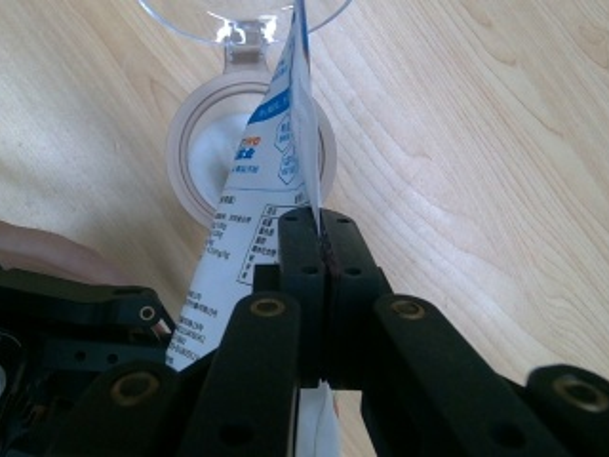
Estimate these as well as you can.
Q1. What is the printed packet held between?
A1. the black gripper jaws

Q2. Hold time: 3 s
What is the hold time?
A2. 3 s

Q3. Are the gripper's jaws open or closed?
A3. closed on the packet

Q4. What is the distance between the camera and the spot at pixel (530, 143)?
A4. 31.8 centimeters.

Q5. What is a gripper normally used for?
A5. grasping and holding objects

